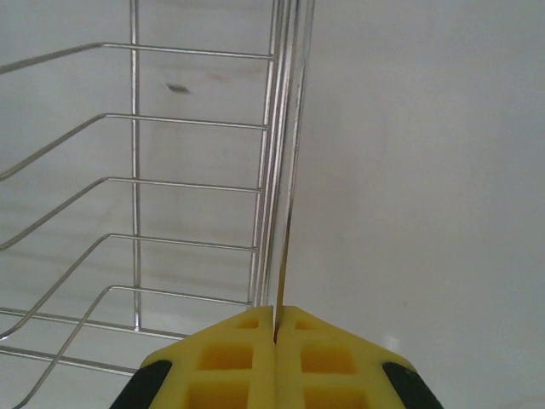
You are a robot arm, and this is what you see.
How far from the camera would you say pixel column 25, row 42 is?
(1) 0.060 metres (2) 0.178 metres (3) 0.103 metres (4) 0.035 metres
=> 2
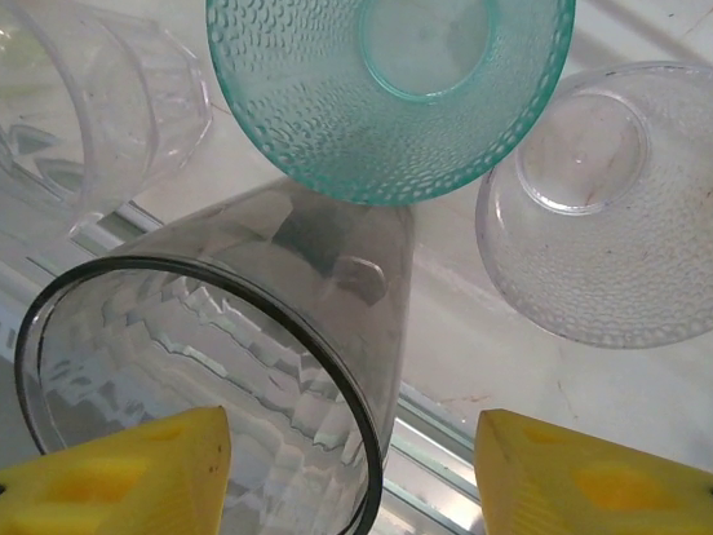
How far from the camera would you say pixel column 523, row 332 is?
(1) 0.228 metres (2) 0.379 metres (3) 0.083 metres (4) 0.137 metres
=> 1
